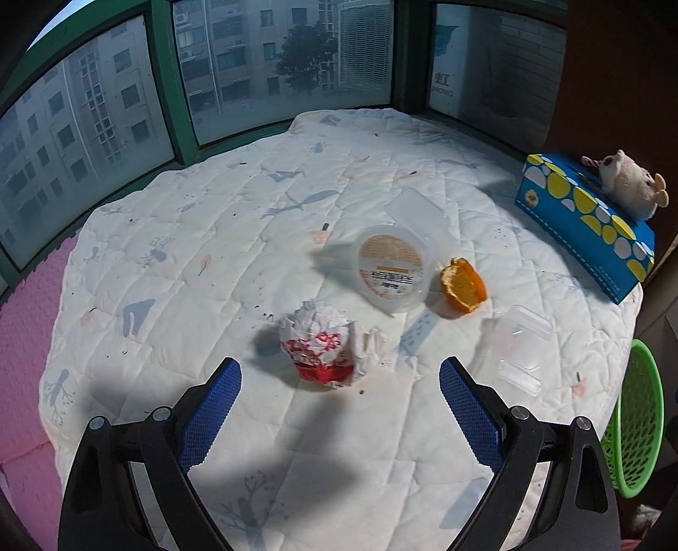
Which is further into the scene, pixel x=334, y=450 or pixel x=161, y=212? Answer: pixel x=161, y=212
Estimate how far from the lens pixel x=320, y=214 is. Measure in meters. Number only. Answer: 0.293
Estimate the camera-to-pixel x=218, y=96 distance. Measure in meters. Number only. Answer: 0.399
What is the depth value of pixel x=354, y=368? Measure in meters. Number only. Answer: 0.142
